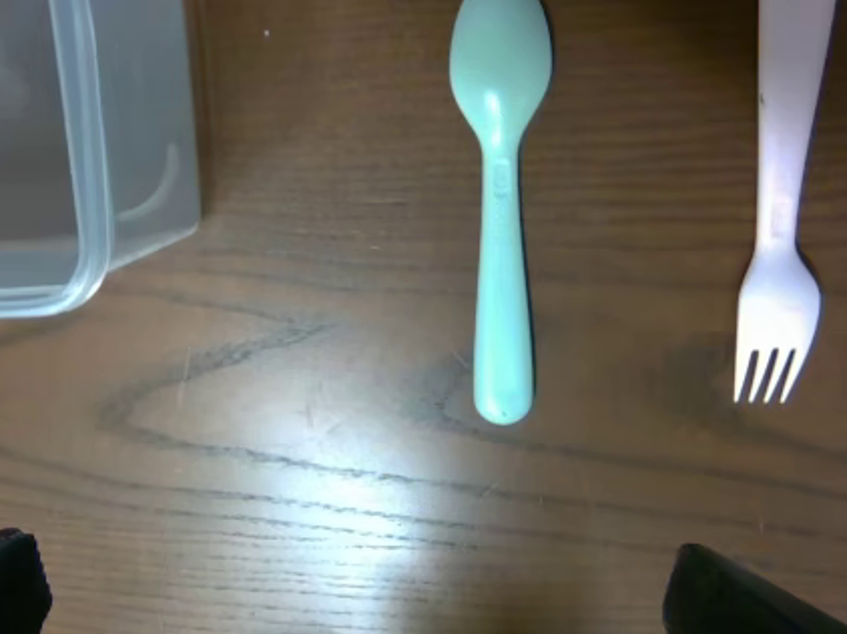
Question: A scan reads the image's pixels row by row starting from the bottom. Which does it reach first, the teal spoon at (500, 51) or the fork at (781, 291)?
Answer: the fork

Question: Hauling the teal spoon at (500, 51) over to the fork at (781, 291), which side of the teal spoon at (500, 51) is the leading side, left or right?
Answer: right

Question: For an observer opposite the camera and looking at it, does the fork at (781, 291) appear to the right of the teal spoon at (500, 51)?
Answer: no

